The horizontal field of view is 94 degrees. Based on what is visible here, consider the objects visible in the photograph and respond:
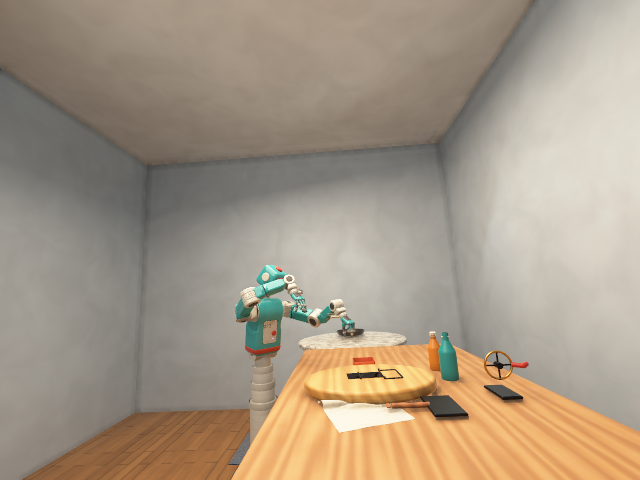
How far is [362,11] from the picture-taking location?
1.72m

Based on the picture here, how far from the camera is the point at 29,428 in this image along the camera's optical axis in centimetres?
202.1

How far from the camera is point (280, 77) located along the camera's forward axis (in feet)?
7.24

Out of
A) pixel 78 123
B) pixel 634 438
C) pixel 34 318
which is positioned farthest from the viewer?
pixel 78 123

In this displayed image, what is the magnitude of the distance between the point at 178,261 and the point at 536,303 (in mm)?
3266

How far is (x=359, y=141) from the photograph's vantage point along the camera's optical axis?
10.546 feet

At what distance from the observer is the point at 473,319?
2.76m

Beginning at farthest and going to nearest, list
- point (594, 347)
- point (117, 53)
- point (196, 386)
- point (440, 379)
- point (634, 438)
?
1. point (196, 386)
2. point (117, 53)
3. point (594, 347)
4. point (440, 379)
5. point (634, 438)

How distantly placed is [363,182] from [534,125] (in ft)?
5.69

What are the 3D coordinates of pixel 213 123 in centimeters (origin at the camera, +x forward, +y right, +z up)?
(273.8, -98.5, 107.8)

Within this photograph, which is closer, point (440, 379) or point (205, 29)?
point (440, 379)

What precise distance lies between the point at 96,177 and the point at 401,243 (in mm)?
3034

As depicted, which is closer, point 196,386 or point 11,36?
point 11,36

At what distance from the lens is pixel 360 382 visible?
43.86 inches

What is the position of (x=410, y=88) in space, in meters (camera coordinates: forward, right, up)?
(2.406, 0.736, 1.232)

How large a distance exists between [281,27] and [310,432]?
6.817 ft

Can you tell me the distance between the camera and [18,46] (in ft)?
5.99

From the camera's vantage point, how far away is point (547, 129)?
5.498ft

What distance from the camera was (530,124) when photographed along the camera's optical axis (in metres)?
1.81

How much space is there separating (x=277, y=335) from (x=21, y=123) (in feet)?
7.72

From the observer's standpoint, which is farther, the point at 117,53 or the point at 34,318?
the point at 34,318

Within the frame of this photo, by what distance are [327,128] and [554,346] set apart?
8.093 ft

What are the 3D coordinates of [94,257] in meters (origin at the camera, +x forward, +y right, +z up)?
(2.656, -2.023, -0.157)
